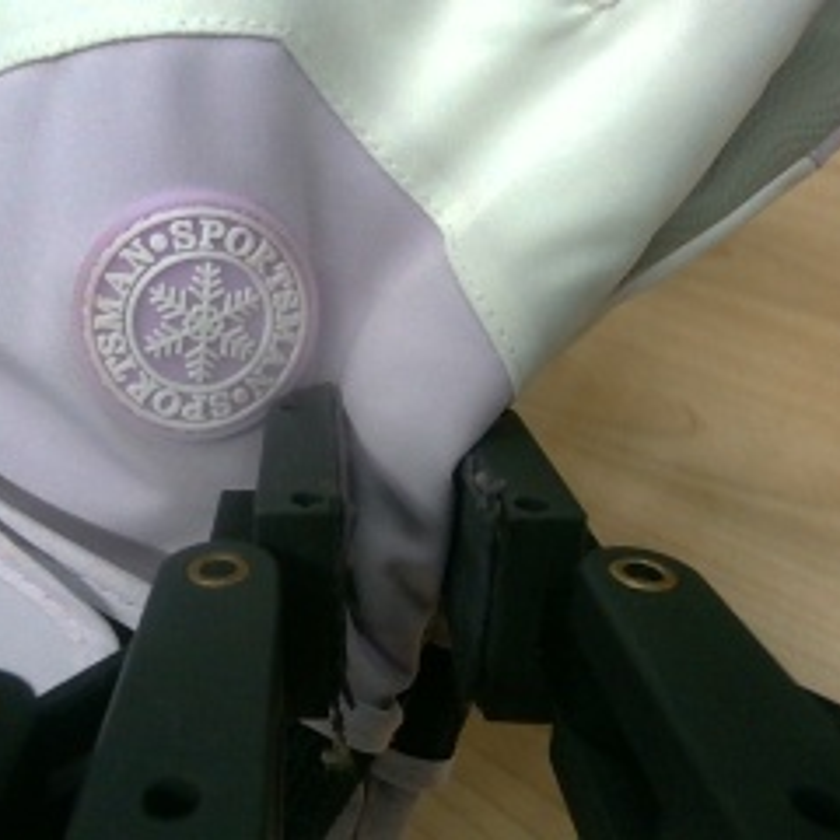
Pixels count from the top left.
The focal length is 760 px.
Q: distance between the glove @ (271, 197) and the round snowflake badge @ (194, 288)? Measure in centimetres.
About 1.4 centimetres.

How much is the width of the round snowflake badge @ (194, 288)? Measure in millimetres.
About 27 millimetres.

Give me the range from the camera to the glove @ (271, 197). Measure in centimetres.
About 8.8 centimetres.

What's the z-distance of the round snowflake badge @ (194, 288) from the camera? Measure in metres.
About 0.091 metres.

